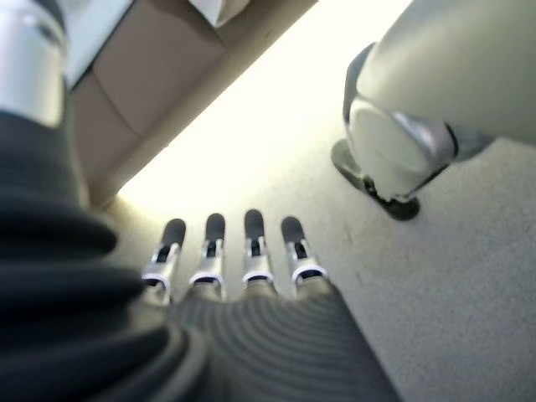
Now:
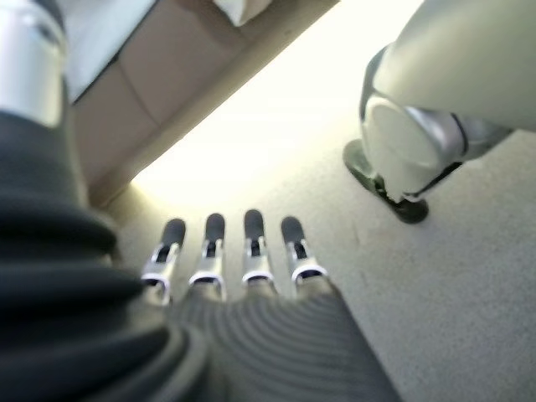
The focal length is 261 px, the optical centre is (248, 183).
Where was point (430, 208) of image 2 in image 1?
[421, 205]
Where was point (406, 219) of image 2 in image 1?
[398, 217]
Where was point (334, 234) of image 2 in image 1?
[328, 235]
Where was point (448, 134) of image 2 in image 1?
[437, 138]
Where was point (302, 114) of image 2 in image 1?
[288, 115]
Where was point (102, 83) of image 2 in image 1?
[78, 94]
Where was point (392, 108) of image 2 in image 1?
[377, 113]
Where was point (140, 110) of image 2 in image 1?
[120, 120]
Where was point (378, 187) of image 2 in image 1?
[368, 186]
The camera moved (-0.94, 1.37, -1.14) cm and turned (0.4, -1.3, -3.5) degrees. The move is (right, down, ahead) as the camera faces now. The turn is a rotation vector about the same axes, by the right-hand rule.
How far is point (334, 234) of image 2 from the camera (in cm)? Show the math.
In image 1: (328, 235)
Lens distortion: small
With the camera's turn undone = (328, 235) rotated by (-0.4, 1.3, 3.5) degrees = (331, 242)
Disparity in y = 242 - 234 = 8 px, too small to triangulate
Estimated depth ≈ 50.0 cm
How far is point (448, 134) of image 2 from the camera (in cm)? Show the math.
In image 1: (437, 138)
Lens distortion: too large to triangulate
Estimated depth ≈ 18.5 cm
